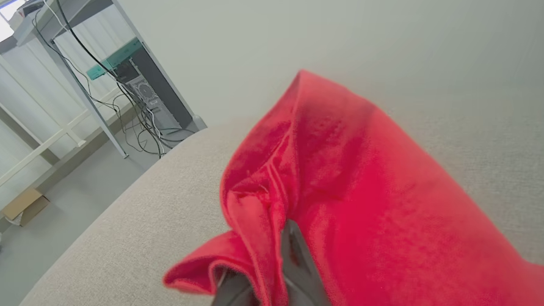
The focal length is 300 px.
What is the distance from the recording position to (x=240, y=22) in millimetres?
720

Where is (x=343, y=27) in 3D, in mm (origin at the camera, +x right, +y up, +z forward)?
(133, 230, 608)

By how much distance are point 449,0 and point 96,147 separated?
8.525 ft

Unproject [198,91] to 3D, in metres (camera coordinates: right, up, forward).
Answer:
(-0.225, 0.183, 0.954)

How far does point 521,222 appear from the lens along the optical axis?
164 millimetres

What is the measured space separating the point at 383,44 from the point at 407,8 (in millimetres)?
69

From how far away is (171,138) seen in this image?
1.58 meters

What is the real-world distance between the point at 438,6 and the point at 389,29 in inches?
3.20

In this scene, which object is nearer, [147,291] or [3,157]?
[147,291]

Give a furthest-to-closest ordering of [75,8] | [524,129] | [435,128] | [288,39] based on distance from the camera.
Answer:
[75,8] → [288,39] → [435,128] → [524,129]

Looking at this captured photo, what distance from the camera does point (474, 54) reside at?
1.691 ft

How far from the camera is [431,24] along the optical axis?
0.53 meters

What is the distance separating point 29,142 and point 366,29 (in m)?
2.48

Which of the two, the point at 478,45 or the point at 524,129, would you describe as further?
the point at 478,45

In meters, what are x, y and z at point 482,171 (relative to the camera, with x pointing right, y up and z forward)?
(0.145, -0.013, 0.208)

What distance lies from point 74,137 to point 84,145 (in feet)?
0.31

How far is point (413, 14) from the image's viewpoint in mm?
532

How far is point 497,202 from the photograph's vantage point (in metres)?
0.18

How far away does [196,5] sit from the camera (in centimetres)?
75.1

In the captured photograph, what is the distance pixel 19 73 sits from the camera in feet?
6.96

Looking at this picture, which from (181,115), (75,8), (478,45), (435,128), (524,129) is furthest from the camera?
(181,115)

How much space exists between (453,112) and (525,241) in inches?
6.25

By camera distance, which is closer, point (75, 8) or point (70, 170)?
point (75, 8)
